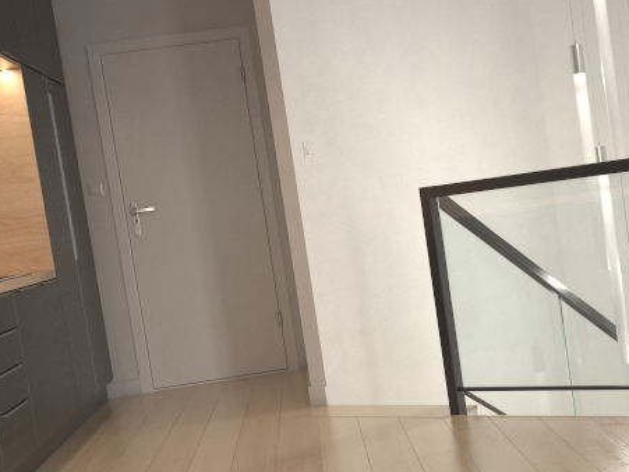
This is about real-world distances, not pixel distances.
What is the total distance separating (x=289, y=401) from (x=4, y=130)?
1.98 m

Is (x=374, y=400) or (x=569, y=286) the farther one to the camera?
(x=374, y=400)

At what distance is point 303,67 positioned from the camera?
20.5 ft

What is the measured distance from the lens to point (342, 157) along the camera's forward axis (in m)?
6.38

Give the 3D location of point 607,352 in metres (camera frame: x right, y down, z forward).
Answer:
(1.16, 0.46, 4.80)

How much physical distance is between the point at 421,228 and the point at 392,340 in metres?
0.67

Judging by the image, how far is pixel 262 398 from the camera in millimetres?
6726

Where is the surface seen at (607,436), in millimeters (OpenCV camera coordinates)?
(1074, 735, 4438)

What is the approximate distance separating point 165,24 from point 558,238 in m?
3.59

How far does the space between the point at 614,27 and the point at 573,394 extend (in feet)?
9.09

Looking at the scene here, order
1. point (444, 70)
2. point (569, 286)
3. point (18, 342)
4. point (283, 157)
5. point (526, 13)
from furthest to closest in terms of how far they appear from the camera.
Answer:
point (526, 13)
point (444, 70)
point (283, 157)
point (18, 342)
point (569, 286)

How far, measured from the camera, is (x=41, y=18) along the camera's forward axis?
23.8 feet

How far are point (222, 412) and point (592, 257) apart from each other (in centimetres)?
242

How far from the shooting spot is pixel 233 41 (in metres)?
7.70

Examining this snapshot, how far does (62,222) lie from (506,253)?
9.20ft

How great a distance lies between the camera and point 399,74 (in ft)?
22.2

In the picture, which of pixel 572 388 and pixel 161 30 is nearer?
pixel 572 388

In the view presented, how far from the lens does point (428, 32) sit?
22.9 feet

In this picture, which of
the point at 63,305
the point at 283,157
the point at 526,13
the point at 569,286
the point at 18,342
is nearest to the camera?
the point at 569,286

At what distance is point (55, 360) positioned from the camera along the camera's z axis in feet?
20.2

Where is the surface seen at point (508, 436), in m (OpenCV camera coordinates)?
(0.75, 0.78, 4.72)

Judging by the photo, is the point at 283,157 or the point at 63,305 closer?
the point at 283,157

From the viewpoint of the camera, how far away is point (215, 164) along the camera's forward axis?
771 cm
